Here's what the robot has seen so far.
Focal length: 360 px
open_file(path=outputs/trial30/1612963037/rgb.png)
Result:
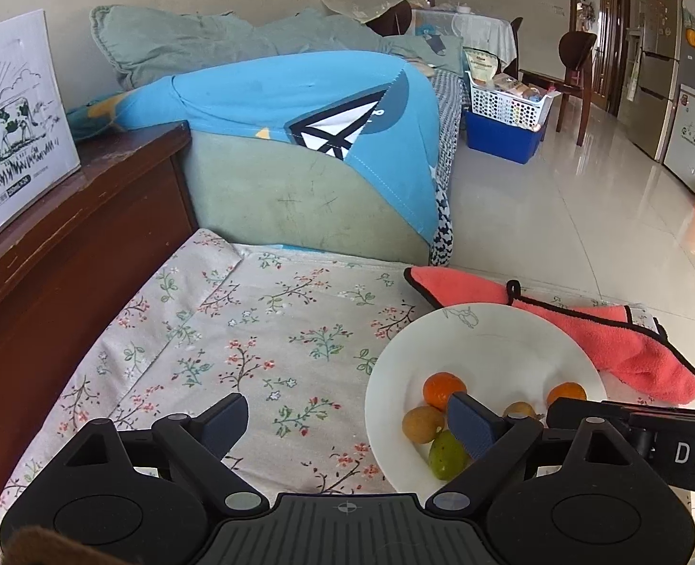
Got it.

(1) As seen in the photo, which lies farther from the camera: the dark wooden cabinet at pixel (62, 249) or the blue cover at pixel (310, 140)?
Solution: The blue cover, by depth.
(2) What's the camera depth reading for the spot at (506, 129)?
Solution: That's 145.4 cm.
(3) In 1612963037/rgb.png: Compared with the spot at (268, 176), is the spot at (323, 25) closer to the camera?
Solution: No.
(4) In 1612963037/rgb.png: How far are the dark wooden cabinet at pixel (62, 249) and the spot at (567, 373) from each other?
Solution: It comes to 45.9 cm.
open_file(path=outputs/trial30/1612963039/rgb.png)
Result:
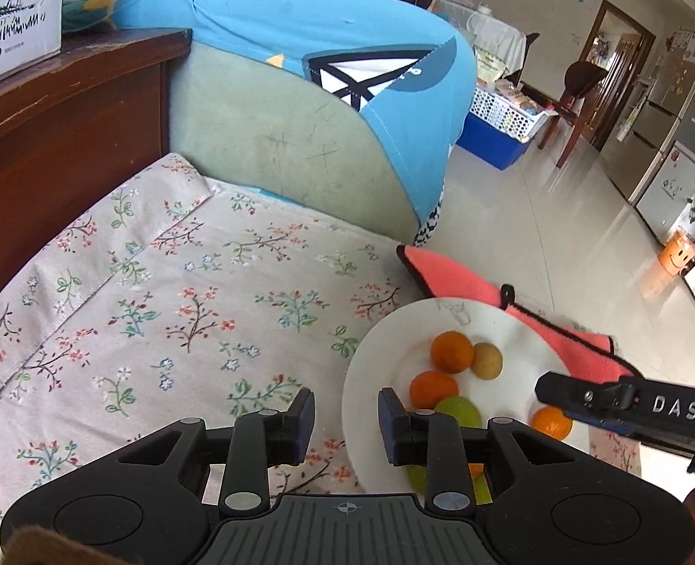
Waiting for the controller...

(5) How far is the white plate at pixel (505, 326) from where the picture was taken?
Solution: About 28.2 cm from the camera.
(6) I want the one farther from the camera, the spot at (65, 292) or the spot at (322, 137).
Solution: The spot at (322, 137) is deeper.
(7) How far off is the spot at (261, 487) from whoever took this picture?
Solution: 6.2 cm, roughly.
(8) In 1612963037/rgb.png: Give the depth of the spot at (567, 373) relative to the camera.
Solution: It's 25.7 cm away.
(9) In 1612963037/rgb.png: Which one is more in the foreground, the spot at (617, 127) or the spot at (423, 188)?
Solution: The spot at (423, 188), by the look of it.
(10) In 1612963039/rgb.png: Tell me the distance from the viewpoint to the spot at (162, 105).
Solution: Estimated at 32.2 cm.
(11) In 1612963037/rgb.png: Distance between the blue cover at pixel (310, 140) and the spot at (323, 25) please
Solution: ~115.4 cm
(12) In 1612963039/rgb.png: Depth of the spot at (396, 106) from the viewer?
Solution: 29.1 cm.
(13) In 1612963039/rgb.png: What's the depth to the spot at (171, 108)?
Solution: It's about 34.0 cm away.
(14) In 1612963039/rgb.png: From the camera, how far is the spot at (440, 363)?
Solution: It's roughly 24.1 cm from the lens.
